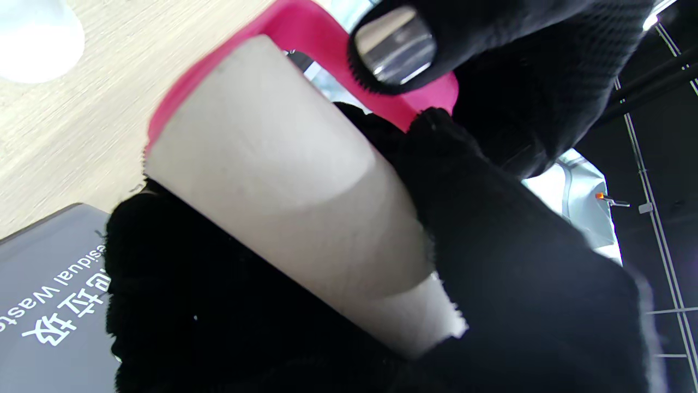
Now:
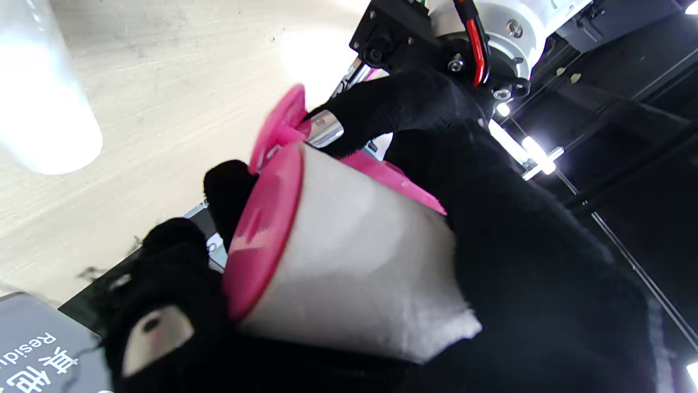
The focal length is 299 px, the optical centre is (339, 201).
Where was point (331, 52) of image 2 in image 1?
out of view
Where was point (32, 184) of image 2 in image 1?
[36, 95]
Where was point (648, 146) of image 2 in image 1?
out of view
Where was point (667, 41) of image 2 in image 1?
out of view
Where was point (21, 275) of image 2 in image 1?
[72, 188]
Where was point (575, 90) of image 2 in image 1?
out of view
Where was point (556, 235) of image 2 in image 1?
on the gripper
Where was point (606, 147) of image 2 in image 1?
out of view
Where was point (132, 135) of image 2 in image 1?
[128, 21]
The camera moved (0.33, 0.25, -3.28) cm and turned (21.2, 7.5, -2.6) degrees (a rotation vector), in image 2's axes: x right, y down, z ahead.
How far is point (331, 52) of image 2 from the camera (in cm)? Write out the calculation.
Match in image 1: out of view, so can't triangulate
Depth by eye ≈ 62.4 cm
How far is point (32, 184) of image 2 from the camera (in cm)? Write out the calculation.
Match in image 1: (36, 95)
Lens distortion: small
Corrected for the turn = (36, 95) rotated by (-21.2, -7.5, 2.6) degrees = (-24, 188)
Disparity in x = -24 - 32 = -56 px
Pixels from centre = -24 - 339 = -363 px
Depth = (focal length × move right - pixels from centre × move ahead) / disparity = (299 × 0.33 - (-363) × (-3.28)) / (-56) = (98.67 - 1190.64) / (-56) = -1091.97 / (-56) = 19.5 cm
